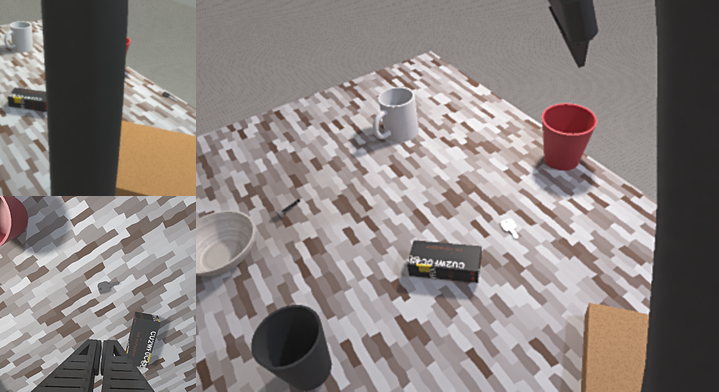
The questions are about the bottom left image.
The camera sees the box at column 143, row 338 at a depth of 394 mm.
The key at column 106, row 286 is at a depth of 394 mm.
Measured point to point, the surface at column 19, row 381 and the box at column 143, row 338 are 279 mm apart.
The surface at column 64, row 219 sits 367 mm from the camera.
